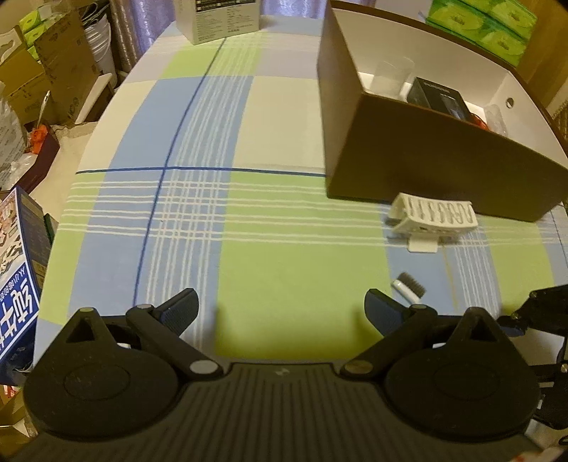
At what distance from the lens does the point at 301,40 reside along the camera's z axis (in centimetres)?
37.2

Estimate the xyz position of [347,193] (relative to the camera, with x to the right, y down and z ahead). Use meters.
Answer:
(0.057, -0.032, 0.229)

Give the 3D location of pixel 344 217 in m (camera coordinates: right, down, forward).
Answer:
(0.054, -0.010, 0.231)

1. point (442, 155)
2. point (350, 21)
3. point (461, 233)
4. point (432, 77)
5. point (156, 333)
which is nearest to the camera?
point (156, 333)

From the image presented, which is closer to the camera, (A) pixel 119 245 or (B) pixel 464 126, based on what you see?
(B) pixel 464 126

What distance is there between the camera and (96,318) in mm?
74

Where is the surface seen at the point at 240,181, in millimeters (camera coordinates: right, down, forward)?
(-40, -44, 238)

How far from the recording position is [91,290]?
180 millimetres

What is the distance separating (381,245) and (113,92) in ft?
4.156

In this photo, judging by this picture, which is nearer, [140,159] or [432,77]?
[140,159]

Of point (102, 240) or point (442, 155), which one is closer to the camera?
point (442, 155)

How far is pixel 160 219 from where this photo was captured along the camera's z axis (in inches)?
8.46

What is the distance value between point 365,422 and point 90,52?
1.286 metres

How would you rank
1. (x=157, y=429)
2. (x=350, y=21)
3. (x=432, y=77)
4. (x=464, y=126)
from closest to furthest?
(x=157, y=429) < (x=464, y=126) < (x=350, y=21) < (x=432, y=77)

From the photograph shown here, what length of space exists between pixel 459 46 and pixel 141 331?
45.6 cm

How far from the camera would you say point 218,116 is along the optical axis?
0.897 feet

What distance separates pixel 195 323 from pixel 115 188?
0.509 feet

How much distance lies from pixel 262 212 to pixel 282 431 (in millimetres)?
193

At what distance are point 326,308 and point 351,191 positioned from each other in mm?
102

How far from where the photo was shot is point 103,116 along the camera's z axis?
0.872 feet

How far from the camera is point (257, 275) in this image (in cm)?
20.1

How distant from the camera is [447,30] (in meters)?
0.345

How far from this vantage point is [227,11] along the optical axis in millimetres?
317
